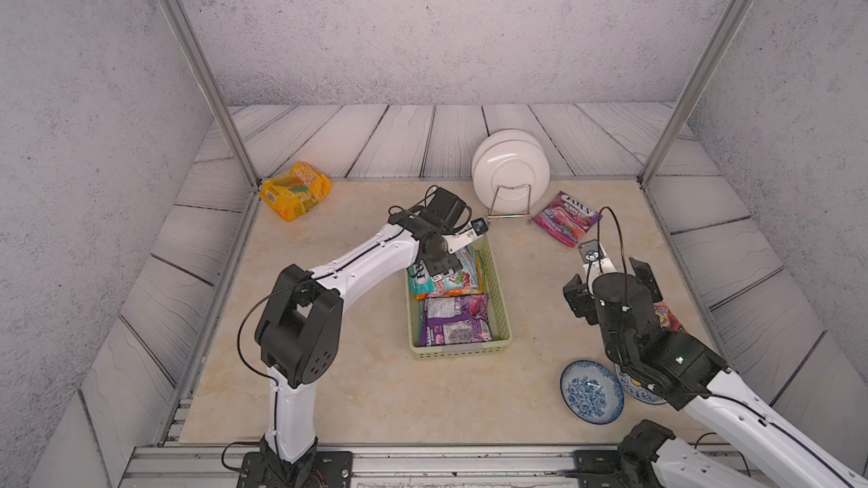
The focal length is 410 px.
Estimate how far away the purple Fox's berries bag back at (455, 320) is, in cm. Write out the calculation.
Actual size ≈ 10.8 cm
Edges: (453, 295), (457, 344)
Size in pixels = √((457 - 453)² + (344 - 295)²) = 49 px
Distance from the camera = focal length · actual size / size in pixels = 410 · 10.8 / 49 = 90.4 cm
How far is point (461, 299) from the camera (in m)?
0.917
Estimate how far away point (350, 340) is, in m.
0.919
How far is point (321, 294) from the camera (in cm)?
50.8
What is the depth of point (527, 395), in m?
0.840
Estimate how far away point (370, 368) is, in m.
0.878
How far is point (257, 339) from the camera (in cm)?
52.9
